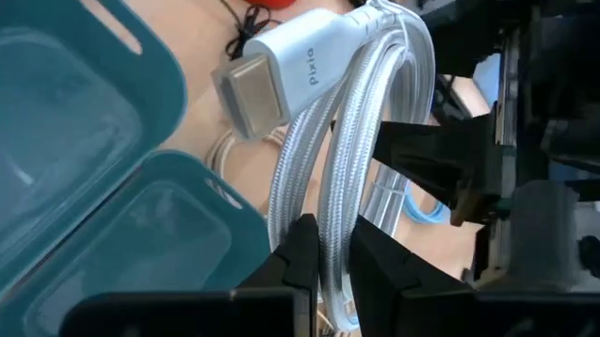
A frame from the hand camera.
Estimate the distance that separates pixel (356, 53) and the coil near (330, 211).

Roughly 4.9 cm

Estimate the distance that separates pixel (292, 320) and pixel (199, 260).

Roughly 32.7 cm

Estimate the distance that separates pixel (444, 45) and pixel (366, 147).

Roughly 11.9 cm

Estimate the distance that separates pixel (335, 99) and pixel (282, 296).

Roughly 6.9 cm

Estimate how far from the lens the coil near (330, 211) is.

Roughly 8.7 cm

Compare pixel (199, 260) with pixel (335, 99): which one is closer to the camera?

Pixel (335, 99)

Estimate depth: pixel (292, 320).

Roughly 3.6 cm

What distance separates pixel (444, 45) from the camera?

Roughly 16.9 cm

